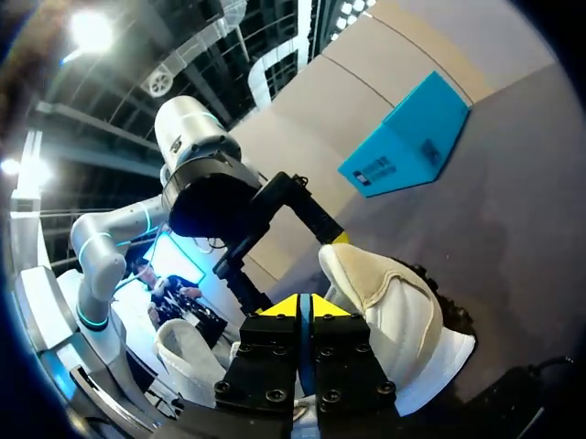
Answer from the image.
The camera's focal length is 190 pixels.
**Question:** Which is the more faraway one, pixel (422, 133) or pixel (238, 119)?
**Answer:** Pixel (238, 119) is the farther one.

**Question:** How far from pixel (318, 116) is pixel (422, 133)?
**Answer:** approx 1628 mm

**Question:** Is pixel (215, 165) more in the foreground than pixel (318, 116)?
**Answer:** Yes

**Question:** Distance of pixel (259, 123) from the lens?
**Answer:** I'd say 1620 mm.

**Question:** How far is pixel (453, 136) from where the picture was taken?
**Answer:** I'd say 292 mm.

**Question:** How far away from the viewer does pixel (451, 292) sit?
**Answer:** The camera is 129 mm from pixel (451, 292).

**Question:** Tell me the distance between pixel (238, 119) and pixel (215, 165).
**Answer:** Just about 6254 mm.

